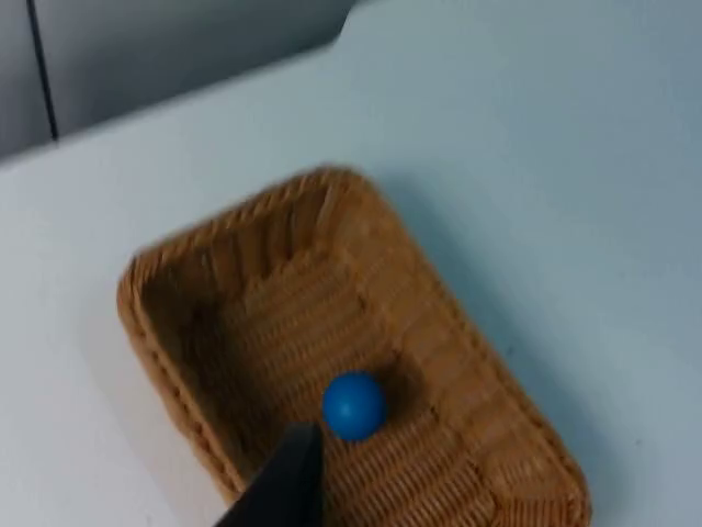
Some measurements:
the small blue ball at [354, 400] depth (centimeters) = 45.5
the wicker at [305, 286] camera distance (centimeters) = 51.6
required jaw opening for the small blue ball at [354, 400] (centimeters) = 4.3
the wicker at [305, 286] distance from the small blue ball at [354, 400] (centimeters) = 10.5
